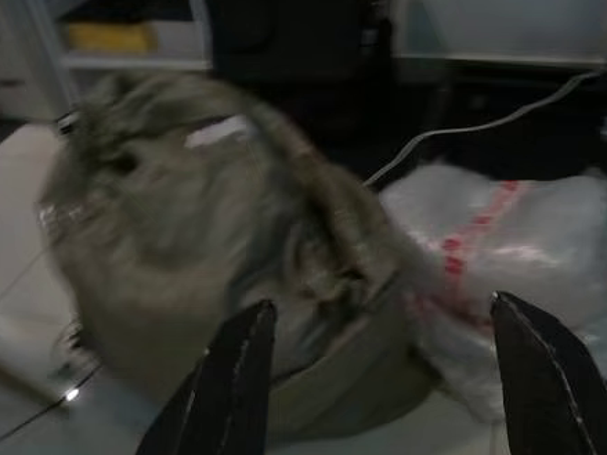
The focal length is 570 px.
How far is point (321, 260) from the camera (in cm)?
75.5
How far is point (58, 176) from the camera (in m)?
0.823
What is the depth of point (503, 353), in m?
0.109
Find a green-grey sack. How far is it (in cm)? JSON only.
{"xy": [191, 208], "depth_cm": 72.5}
